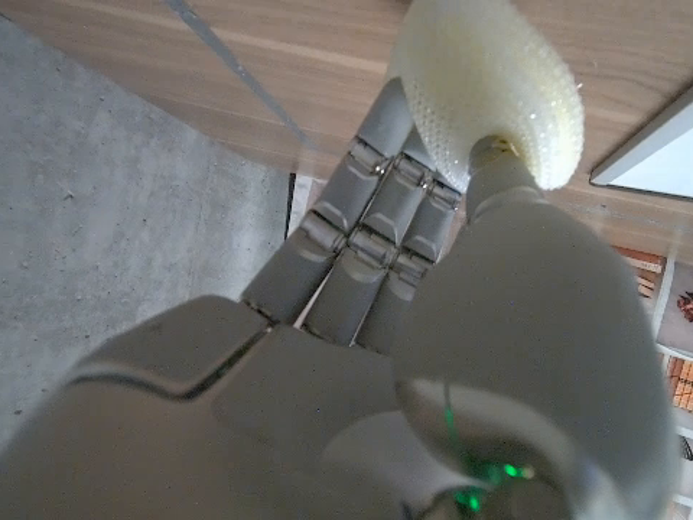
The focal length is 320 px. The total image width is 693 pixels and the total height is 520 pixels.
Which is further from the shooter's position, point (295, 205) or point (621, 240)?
point (295, 205)

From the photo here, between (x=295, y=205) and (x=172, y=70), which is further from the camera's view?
(x=295, y=205)

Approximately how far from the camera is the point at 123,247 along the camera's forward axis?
20.88 inches

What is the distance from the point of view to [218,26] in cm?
24.6

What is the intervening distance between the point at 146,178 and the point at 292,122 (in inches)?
10.58

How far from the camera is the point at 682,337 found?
608 millimetres

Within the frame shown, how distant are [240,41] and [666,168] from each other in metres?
0.35

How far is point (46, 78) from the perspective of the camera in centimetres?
39.7

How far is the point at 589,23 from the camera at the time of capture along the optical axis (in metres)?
0.14

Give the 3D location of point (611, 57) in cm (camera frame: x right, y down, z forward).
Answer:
(13.9, -9.9, 15.2)

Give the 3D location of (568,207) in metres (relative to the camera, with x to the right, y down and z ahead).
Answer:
(0.343, -0.076, 0.452)

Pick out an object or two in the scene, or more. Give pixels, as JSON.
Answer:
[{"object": "sponge", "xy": [494, 87]}]

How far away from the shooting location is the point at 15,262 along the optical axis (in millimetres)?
408

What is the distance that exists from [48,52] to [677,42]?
53.7 cm

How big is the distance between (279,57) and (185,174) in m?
0.41

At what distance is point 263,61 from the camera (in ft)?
0.92

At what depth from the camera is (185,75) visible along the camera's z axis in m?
0.36

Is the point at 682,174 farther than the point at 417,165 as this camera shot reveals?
Yes
